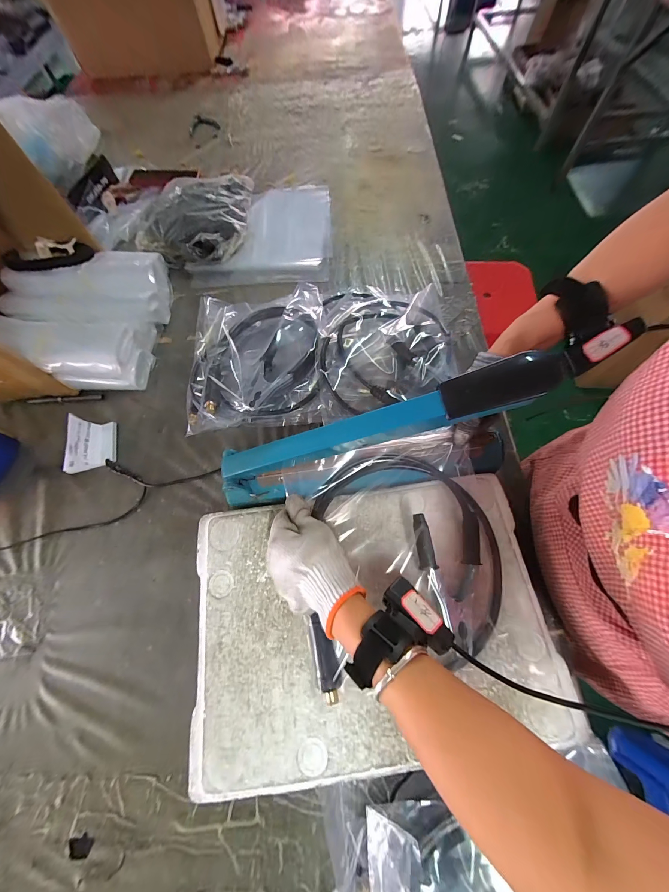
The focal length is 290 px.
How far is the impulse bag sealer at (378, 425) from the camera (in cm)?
32.8
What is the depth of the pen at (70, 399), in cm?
53.4
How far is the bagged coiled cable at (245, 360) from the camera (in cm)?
53.1
